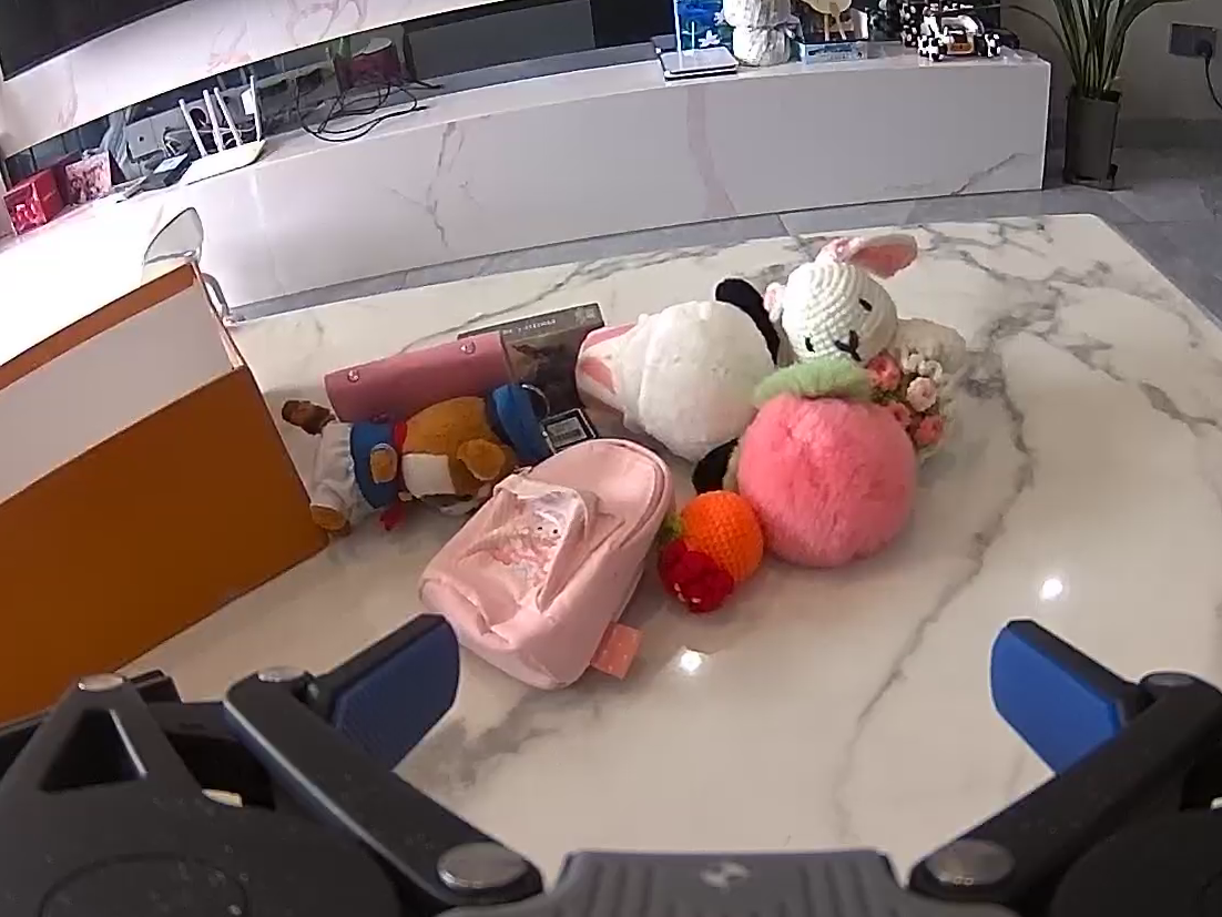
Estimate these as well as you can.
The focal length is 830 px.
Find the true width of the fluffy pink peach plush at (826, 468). 3.2 inches
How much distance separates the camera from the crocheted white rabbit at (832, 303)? 15.6 inches
